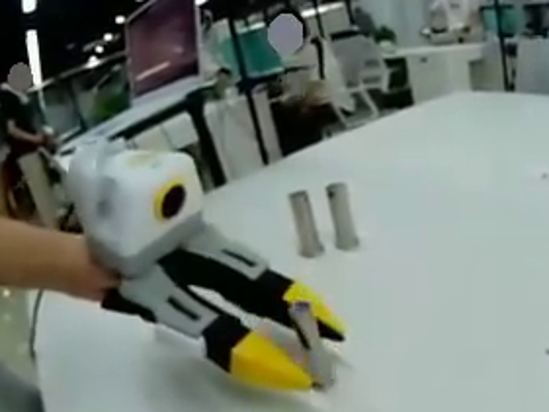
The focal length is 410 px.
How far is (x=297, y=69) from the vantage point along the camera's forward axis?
202.9 cm

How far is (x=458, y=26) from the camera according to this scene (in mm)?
4313

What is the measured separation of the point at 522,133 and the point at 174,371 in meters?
0.66

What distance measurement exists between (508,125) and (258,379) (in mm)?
703

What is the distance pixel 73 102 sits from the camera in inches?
192.92

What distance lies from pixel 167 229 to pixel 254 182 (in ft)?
1.49

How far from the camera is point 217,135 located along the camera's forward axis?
7.343ft

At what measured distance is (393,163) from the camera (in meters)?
0.62

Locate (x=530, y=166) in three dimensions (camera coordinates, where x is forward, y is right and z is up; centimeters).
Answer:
(48.7, 34.4, 6.4)

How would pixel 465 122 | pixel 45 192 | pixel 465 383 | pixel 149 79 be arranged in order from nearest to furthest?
1. pixel 465 383
2. pixel 465 122
3. pixel 149 79
4. pixel 45 192

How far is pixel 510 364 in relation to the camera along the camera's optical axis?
0.691ft

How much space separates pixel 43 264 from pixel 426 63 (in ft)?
11.79

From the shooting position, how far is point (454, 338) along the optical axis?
0.817 feet

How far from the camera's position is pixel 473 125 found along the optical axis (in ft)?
2.39

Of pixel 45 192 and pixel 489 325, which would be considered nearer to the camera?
pixel 489 325

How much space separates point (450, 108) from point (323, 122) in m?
1.63

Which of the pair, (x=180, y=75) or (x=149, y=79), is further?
(x=149, y=79)

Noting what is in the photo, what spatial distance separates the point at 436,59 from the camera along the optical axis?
3.21 meters

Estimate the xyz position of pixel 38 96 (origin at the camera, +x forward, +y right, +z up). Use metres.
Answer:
(4.728, -3.141, 1.528)

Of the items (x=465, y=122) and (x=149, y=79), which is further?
(x=149, y=79)

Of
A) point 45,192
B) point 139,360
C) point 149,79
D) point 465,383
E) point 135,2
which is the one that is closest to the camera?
point 465,383

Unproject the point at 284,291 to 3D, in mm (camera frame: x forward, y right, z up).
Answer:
(261, 6, -55)

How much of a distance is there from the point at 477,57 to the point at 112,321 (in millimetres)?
3966
